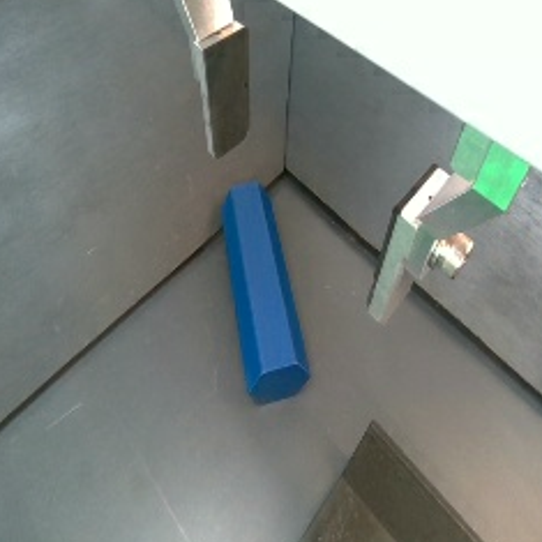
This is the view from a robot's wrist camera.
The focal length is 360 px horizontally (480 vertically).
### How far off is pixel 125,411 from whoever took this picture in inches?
11.5 inches from the camera.

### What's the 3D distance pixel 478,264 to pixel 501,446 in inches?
It's about 4.4 inches.

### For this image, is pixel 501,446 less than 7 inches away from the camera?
no

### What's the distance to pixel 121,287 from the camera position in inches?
Approximately 12.8 inches.

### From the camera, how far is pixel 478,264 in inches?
Somewhere near 12.1 inches.

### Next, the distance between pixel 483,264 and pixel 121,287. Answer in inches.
Around 12.5 inches.

